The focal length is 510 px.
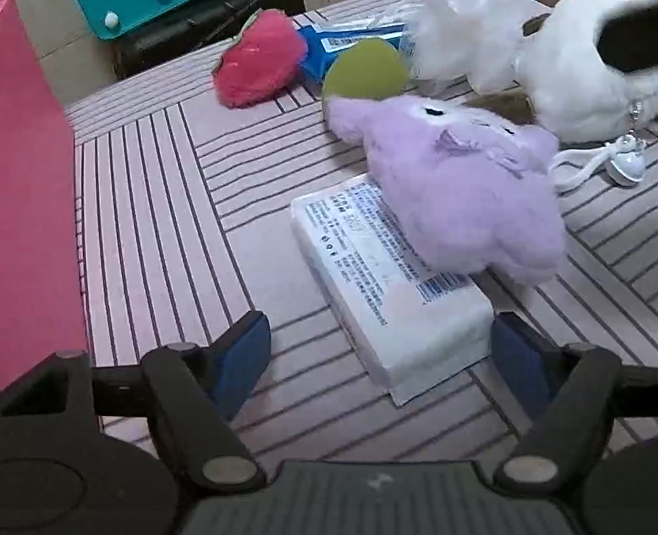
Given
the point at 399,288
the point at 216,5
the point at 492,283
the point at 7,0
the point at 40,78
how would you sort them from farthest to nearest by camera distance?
the point at 216,5
the point at 40,78
the point at 7,0
the point at 492,283
the point at 399,288

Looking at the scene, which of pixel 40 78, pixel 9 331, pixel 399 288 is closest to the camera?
pixel 9 331

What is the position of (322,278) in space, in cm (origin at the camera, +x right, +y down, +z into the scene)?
(-0.2, 0.4, 18.7)

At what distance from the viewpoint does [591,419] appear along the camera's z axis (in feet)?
0.231

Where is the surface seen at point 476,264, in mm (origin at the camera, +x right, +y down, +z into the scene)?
(44, -1, 151)

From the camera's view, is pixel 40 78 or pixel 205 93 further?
pixel 205 93

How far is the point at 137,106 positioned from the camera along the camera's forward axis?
1.064ft

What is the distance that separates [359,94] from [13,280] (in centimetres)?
18.4

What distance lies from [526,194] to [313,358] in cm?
9.1

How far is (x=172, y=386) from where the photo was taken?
9.3cm

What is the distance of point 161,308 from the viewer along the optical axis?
0.207 metres

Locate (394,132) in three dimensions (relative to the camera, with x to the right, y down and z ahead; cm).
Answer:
(2.4, -4.9, 18.3)

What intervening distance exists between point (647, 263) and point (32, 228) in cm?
24.6

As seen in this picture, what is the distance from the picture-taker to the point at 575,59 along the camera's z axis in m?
0.187

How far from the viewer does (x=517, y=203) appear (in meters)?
0.147

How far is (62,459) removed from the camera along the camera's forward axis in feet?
0.198

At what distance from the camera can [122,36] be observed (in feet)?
2.518

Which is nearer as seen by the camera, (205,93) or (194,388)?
(194,388)

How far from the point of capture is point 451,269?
15.5 centimetres

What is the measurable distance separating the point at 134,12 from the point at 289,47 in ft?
2.101

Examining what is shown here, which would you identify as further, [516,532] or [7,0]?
[7,0]

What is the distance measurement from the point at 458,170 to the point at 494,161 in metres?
0.013

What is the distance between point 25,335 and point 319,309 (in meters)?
0.106
